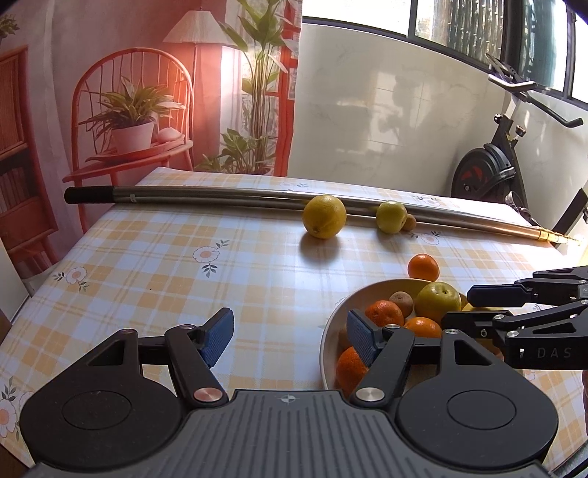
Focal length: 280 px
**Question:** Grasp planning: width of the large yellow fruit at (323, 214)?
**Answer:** My estimate is 0.055 m.

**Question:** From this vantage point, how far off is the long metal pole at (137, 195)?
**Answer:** That's 0.393 m.

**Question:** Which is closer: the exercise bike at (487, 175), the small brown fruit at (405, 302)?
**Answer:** The small brown fruit, it seems.

